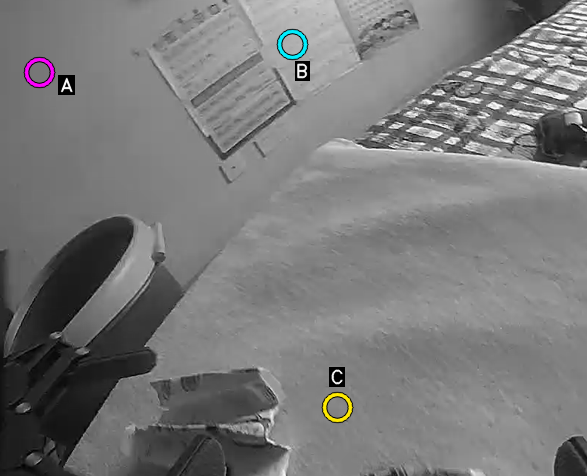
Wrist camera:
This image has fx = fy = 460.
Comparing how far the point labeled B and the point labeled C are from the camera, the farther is the point labeled B.
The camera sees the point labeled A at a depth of 129.3 centimeters.
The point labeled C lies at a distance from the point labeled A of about 154.9 centimeters.
